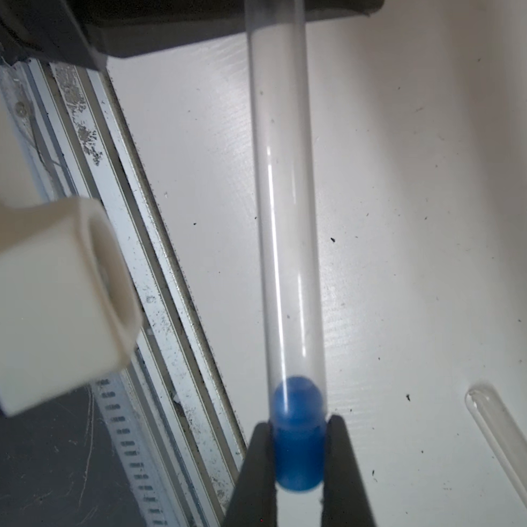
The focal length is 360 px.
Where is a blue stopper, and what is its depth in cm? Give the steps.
Location: (300, 419)
Edge pixels: (273, 433), (325, 433)
Size in the image = 325 - 273 = 52 px
Actual size ≈ 1.2 cm
Depth = focal length · actual size / size in the image = 360 · 1.2 / 52 = 8.3 cm
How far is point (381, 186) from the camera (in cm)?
20.3
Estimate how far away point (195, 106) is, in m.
0.229
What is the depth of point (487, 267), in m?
0.195
